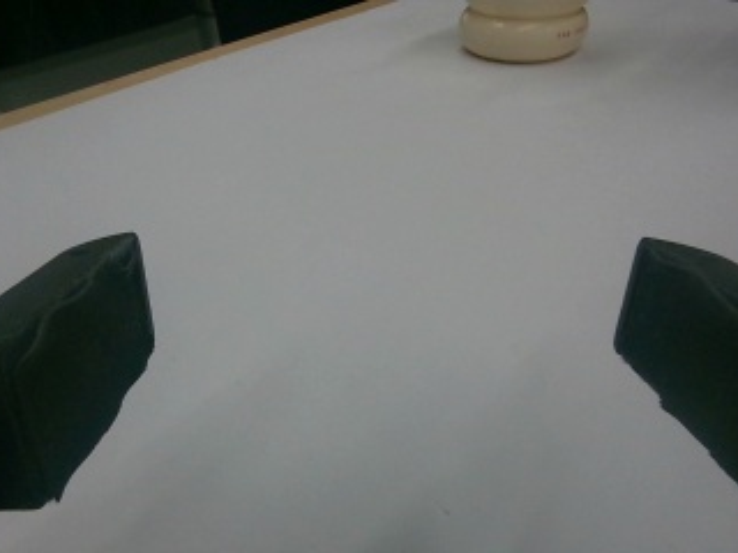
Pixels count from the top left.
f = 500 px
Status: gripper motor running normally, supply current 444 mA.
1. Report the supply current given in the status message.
444 mA
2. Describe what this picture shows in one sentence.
Two dark gripper fingers reach in from the left and right over a mostly empty white tabletop, with the base of a cream-colored rounded object near the top edge.
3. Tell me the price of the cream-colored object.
Can't tell from the photo.
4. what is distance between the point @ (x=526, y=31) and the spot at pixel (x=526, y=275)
264 millimeters
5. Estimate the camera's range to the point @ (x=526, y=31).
388 millimeters
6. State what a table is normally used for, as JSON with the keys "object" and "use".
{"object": "table", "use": "supporting items on a flat surface"}
